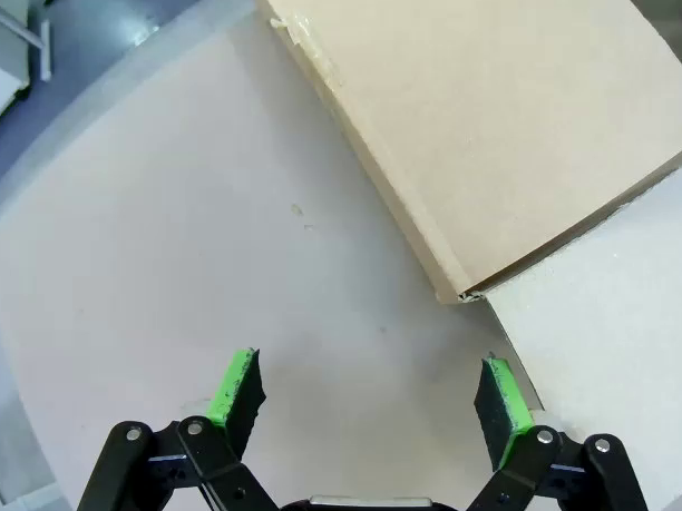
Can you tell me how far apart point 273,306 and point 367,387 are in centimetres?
7.8

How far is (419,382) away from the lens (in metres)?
0.233

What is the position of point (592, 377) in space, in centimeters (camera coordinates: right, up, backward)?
(16.4, -7.8, -21.8)

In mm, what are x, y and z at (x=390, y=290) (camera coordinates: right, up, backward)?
(30, -21, -244)

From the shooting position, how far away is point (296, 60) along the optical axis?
0.251 metres

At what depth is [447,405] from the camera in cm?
22.9

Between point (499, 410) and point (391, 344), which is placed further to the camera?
point (391, 344)

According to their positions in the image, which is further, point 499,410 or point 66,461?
point 66,461

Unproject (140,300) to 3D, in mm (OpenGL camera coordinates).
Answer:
(-146, -31, -268)

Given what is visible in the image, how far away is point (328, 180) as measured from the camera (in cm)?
26.0

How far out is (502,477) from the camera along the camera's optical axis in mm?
76

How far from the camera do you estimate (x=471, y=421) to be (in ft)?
0.740

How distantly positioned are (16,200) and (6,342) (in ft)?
0.459

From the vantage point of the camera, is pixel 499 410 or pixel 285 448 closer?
pixel 499 410

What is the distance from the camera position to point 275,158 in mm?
268

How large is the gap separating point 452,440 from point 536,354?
75mm

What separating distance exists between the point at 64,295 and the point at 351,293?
24.1 centimetres

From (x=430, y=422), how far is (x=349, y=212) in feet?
0.466

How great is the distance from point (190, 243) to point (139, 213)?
0.053m

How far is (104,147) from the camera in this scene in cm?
29.3

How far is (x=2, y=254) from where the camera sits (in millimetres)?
304
